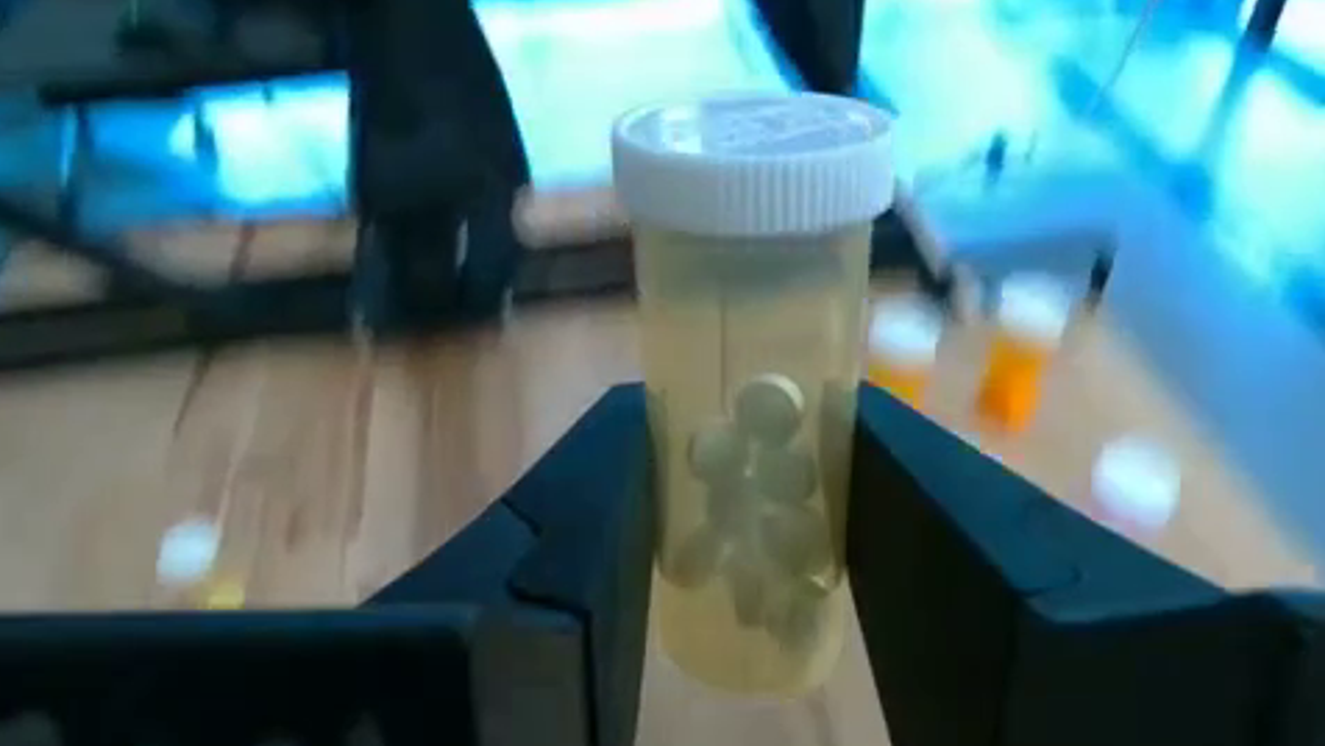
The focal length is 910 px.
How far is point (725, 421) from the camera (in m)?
0.089
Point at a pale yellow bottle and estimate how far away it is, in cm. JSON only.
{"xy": [752, 176], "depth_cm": 7.8}
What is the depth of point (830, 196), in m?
0.080
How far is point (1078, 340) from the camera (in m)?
0.438
